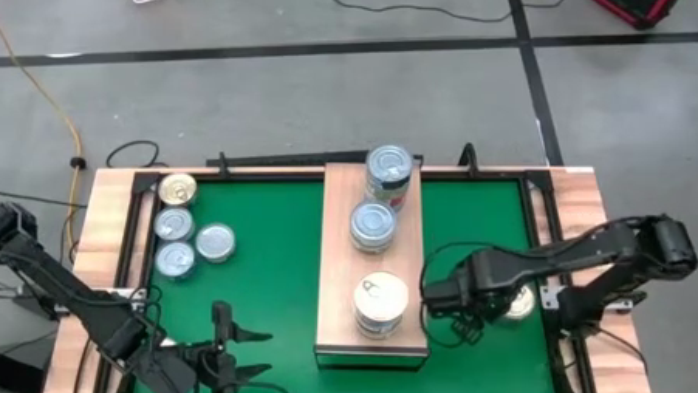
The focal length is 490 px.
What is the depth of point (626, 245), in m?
0.65
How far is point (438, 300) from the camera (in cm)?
80.2
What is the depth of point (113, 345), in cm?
70.0
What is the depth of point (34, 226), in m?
0.74
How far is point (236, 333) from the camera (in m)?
0.78
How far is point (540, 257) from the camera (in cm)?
70.0
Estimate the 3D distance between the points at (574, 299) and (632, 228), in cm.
26.5
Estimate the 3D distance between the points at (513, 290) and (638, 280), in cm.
20.5
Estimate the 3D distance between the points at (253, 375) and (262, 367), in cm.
2.2
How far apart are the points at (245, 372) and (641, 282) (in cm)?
64.2
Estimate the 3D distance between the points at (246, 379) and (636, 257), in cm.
60.0
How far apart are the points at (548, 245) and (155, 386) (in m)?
0.57
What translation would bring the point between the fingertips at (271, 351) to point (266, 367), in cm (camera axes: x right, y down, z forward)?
-0.7, 2.4, -1.0
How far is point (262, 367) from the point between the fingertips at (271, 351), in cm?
2.9
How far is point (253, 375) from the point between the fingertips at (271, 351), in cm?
4.9
